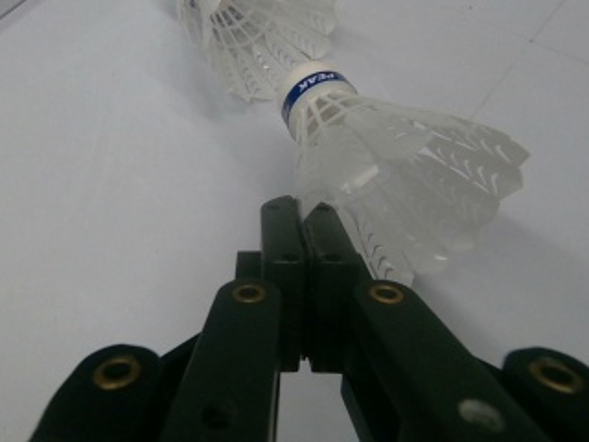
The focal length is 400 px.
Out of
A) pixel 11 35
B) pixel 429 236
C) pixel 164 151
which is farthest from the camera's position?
pixel 11 35

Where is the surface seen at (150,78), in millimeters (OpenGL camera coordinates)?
(-73, 72, -197)

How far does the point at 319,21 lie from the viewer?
0.658 ft

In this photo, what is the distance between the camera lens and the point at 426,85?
7.24 inches

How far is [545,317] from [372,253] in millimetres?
66

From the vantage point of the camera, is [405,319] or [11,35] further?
[11,35]

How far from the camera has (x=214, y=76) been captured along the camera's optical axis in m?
0.195

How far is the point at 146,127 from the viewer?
0.605ft

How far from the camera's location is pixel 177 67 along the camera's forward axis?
0.199 m

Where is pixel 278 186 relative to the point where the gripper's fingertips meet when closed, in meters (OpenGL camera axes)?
(-0.006, 0.021, -0.055)

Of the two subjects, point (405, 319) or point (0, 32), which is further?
point (0, 32)

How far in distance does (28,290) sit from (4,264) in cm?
1.8

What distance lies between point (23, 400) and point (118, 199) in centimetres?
8.4

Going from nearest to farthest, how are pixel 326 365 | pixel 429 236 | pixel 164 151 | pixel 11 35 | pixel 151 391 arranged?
pixel 151 391 < pixel 326 365 < pixel 429 236 < pixel 164 151 < pixel 11 35

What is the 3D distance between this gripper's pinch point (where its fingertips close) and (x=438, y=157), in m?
0.054

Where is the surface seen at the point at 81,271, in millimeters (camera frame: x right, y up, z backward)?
(-87, -21, -156)

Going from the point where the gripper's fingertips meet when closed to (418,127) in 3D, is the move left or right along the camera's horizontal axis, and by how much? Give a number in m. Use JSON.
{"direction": "right", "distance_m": 0.037}

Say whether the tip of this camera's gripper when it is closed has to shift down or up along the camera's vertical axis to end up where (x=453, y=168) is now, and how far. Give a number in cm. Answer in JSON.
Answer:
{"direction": "up", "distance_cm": 2.3}

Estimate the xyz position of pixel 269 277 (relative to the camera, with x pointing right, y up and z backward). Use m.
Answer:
(-0.005, -0.011, -0.080)

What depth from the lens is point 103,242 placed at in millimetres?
161

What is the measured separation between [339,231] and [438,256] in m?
0.058

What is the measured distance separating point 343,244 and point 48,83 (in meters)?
0.197

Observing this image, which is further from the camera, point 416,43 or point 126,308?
point 416,43

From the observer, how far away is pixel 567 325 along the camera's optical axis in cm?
13.9

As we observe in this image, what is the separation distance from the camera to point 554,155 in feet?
0.544

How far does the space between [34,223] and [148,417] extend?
15.2 cm

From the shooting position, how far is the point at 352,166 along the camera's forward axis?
0.118 meters
